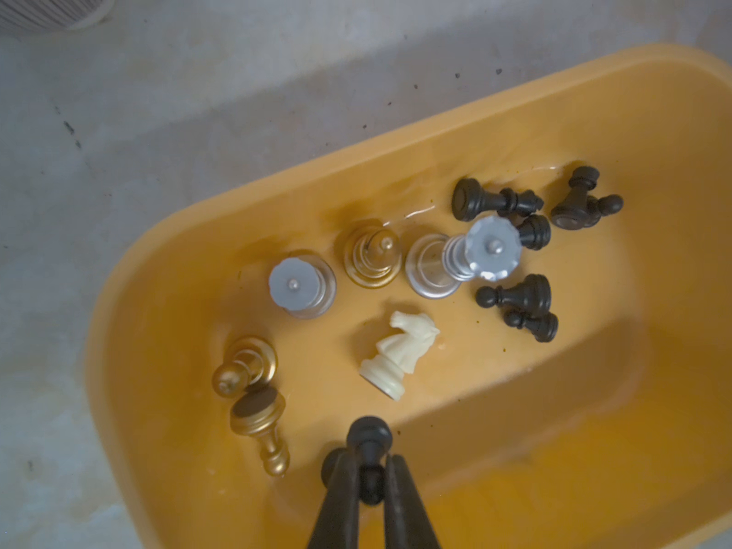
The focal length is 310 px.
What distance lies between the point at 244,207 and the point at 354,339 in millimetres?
87

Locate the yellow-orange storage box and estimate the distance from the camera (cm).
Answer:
[626,119], 12.8 cm

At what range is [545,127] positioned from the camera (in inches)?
4.84

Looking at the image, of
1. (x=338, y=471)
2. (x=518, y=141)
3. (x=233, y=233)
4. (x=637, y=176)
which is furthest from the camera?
(x=637, y=176)

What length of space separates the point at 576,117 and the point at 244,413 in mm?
177

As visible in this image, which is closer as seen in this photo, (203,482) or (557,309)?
(203,482)

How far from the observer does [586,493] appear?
0.14 m

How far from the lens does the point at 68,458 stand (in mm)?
142

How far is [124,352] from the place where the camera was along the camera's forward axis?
9.2cm

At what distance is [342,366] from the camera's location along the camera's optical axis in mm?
154

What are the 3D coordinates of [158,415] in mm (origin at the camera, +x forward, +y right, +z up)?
(103, -72, -46)

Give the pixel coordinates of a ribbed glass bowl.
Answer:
(23,14)

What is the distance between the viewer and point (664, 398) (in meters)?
0.16

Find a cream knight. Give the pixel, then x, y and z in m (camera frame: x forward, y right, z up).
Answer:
(403,351), at (0.143, 0.017, -0.034)

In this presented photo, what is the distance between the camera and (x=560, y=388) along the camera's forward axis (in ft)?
0.55

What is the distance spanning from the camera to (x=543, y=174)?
6.41 inches

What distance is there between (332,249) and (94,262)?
11.3 centimetres

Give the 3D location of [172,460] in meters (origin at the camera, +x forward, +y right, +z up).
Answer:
(0.103, -0.067, -0.061)

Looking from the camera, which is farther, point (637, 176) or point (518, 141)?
point (637, 176)

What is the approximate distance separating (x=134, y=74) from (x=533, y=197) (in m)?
0.20

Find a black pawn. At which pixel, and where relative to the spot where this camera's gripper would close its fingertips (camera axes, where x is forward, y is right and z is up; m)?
(369, 433), offset (0.003, 0.003, 0.007)
